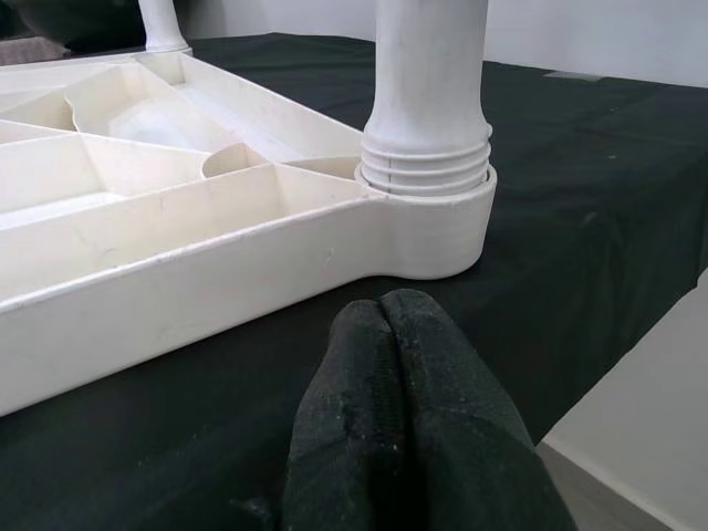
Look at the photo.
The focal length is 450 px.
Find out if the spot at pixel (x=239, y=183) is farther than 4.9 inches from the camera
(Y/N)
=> Y
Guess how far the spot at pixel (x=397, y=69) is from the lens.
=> 6.0 inches
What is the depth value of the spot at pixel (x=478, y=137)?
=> 6.5 inches
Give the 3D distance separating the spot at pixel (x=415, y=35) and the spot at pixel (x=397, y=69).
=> 0.5 inches
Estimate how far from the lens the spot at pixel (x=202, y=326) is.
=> 6.1 inches
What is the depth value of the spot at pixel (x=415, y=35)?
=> 5.7 inches
